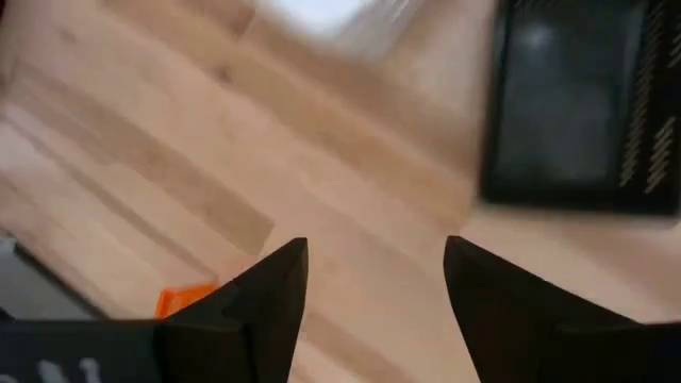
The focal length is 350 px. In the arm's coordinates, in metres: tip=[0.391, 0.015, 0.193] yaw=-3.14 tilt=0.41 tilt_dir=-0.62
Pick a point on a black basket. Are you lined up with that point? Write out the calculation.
Black basket: at (580, 117)
Going straight down, the gripper lands at: (430, 187)
Error right in the picture ≈ 0.106 m
Error up in the picture ≈ 0.055 m
Picture right, in the arm's axes = (cos(yaw), sin(yaw)) = (cos(-3.14), sin(-3.14)) = (-1.000, -0.002)
Picture up, in the arm's axes = (-sin(yaw), cos(yaw)) = (0.002, -1.000)
Move = error right × picture right + error up × picture up = 0.106 × (-1.000, -0.002) + 0.055 × (0.002, -1.000) = (-0.106, -0.055) m
Goal = tip + move = (0.391, 0.015) + (-0.106, -0.055) = (0.285, -0.040) m
Distance to move = √((-0.106)² + (-0.055)²) = 0.119 m
Lined up (within 0.02 m)? 0.119 ≥ 0.02, so no
